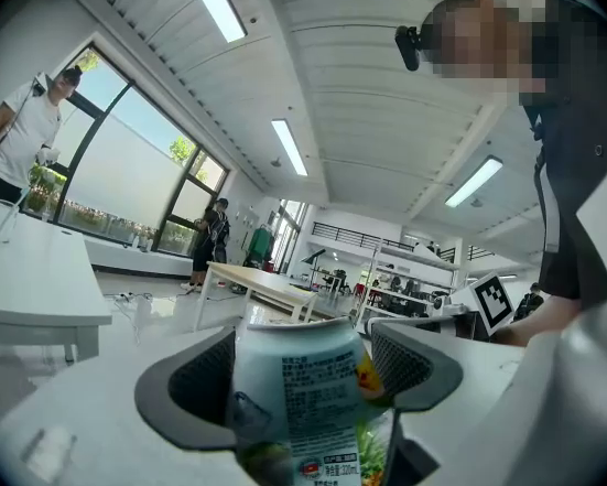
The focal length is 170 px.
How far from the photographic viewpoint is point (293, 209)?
486.6cm

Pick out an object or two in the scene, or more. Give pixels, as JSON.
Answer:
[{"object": "can", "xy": [303, 409]}]

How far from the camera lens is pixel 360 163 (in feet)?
8.068

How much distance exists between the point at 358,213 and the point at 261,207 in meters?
2.523

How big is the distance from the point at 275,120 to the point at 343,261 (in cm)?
434.9

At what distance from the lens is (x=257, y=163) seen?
3.389 metres

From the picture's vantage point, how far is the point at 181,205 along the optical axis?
8.360ft

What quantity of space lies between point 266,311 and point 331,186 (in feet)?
9.181

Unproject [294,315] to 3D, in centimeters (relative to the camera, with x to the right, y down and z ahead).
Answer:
(-6.6, 54.9, 118.7)

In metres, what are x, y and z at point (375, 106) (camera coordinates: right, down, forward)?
(0.783, -1.493, 1.437)

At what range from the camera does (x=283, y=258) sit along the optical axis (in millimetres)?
4924

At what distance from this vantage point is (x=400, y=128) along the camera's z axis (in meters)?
1.580

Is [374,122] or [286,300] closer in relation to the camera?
[286,300]

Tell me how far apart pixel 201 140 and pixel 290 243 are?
345.4 centimetres

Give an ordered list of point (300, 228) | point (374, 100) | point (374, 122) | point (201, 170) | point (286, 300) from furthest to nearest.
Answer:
point (300, 228) → point (201, 170) → point (374, 122) → point (374, 100) → point (286, 300)

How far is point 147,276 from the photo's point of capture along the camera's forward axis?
1.932 m

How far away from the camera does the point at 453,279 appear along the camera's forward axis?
2.820 meters

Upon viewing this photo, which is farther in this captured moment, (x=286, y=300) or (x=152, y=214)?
(x=152, y=214)
